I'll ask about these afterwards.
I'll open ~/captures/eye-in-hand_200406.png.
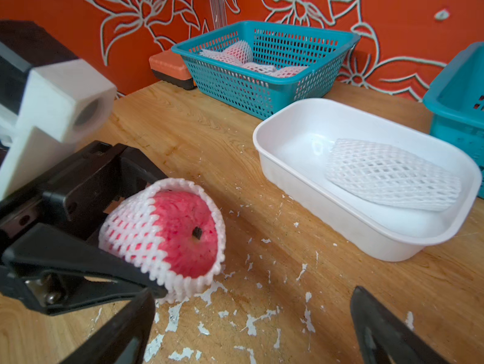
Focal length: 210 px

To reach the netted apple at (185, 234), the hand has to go left.
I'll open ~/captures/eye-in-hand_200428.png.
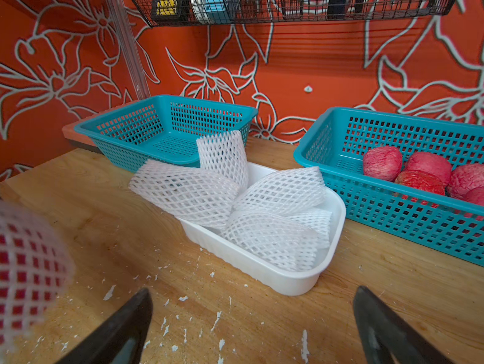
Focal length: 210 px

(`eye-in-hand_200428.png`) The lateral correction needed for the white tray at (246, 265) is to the left.
